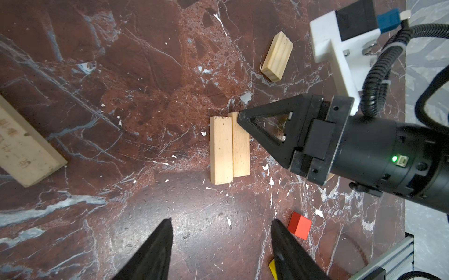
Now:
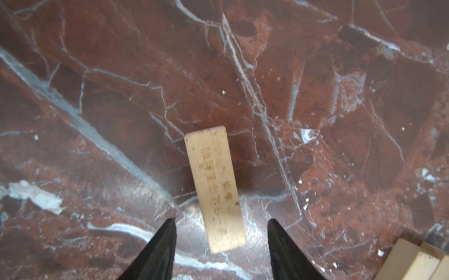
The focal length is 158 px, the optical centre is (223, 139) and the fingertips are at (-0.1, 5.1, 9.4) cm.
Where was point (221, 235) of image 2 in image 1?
[26, 167]
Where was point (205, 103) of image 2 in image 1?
out of view
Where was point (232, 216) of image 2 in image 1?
[29, 147]
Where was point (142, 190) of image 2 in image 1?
out of view
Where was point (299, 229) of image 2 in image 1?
[126, 141]
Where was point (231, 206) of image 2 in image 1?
[20, 139]
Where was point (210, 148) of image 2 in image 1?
out of view
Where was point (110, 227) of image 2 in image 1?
out of view
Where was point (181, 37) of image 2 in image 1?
out of view
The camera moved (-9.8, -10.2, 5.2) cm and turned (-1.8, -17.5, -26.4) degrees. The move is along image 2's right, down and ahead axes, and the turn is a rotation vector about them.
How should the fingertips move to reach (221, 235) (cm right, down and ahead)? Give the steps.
Match in image 1: (26, 167)
Lens distortion: small
Corrected for the turn = (26, 167) rotated by (1.8, 17.5, 26.4) degrees = (123, 97)
Parallax in y = 97 - 235 = -138 px
Pixels from centre = 97 - 139 = -42 px
Depth = (focal length * move down - pixels from centre * move ahead) / parallax = (158 * (-10.2) - (-42) * 5.2) / (-138) = (-1611.6 - (-218.4)) / (-138) = -1393.2 / (-138) = 10.1 cm
Right of the camera ≈ -0.1 cm
Down from the camera ≈ 5.8 cm
From the fingertips = (right, down, depth) - fingertips = (-0.1, 5.8, 10.1) - (-0.1, 5.1, 9.4) = (0.0, 0.7, 0.7) cm
Is that point where the fingertips would close? yes
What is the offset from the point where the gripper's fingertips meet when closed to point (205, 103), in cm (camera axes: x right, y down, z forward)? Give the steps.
Match in image 1: out of view, so can't triangulate
Depth ≈ 10.3 cm
Right of the camera = (x - centre x) * depth / focal length = (205 - 223) * 10.3 / 158 = -1.2 cm
Down from the camera = (y - centre y) * depth / focal length = (103 - 139) * 10.3 / 158 = -2.3 cm
From the fingertips = (right, down, depth) - fingertips = (-1.2, -2.3, 10.3) - (-0.1, 5.1, 9.4) = (-1.1, -7.4, 0.9) cm
Is that point where the fingertips would close? no
